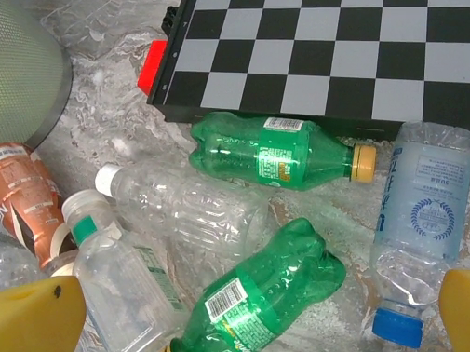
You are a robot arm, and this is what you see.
**Question:** Does moving the green bottle @ <249, 305> rightward, as the camera sees it, eat into the gap between it and the orange cap @ <365, 155>?
A: yes B: no
**Answer:** A

**Question:** If this photo were flipped vertically, which side of the orange cap @ <365, 155> would the orange-brown bottle @ <20, 187> appear on, left or right?
A: right B: left
**Answer:** B

**Question:** If this photo were turned upside down, would the green bottle @ <249, 305> show up to the left or right of the orange-brown bottle @ <20, 187>?
A: left B: right
**Answer:** A

